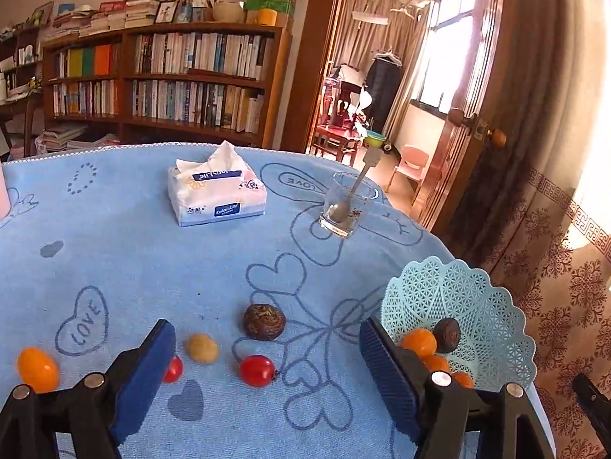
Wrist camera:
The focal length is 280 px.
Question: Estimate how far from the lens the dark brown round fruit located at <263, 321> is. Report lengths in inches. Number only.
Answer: 9.9

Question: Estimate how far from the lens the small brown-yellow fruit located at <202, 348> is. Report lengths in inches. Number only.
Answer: 8.7

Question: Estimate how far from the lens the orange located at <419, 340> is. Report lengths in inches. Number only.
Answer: 9.6

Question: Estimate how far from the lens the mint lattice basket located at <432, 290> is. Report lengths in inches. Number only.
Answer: 12.0

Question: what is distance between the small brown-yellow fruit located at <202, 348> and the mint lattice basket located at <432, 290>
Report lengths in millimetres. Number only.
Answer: 274

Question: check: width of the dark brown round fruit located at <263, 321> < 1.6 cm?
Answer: no

